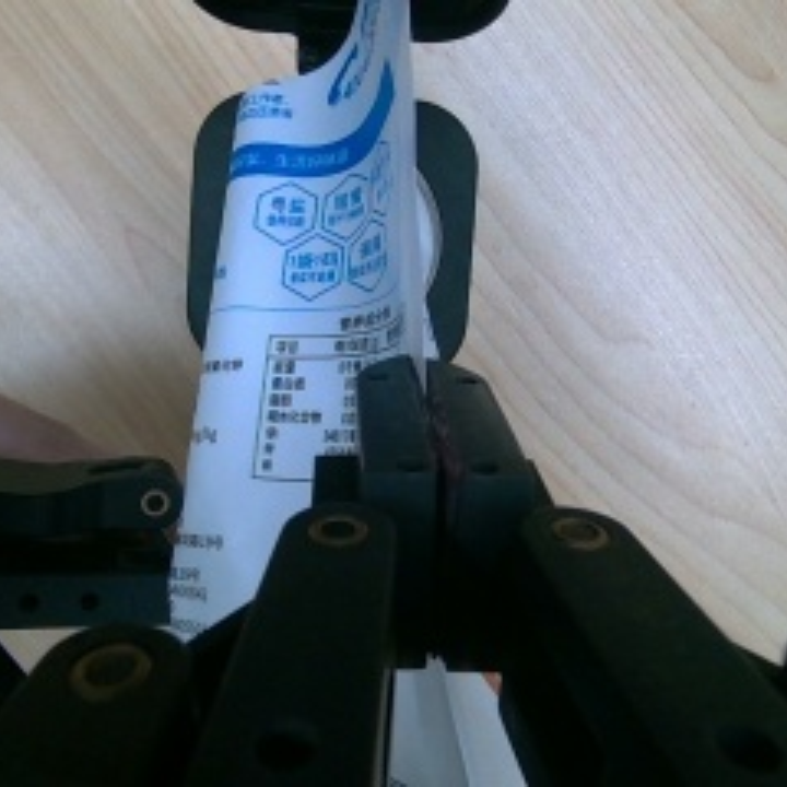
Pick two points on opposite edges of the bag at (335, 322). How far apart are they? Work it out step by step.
Physical size: about 4.5 cm
Edges: (211, 307), (432, 334)
Size in the image = sqrt((432 - 211)^2 + (334 - 307)^2) = 223 px
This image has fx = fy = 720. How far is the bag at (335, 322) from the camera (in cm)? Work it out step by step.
Depth = focal length * physical size / size in the image = 720 * 4.5 / 223 = 14.5 cm
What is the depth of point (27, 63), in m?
0.258
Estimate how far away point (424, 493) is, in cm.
8.2
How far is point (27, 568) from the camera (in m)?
0.127
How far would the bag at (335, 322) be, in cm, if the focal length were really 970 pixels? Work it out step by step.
Depth = focal length * physical size / size in the image = 970 * 4.5 / 223 = 19.6 cm
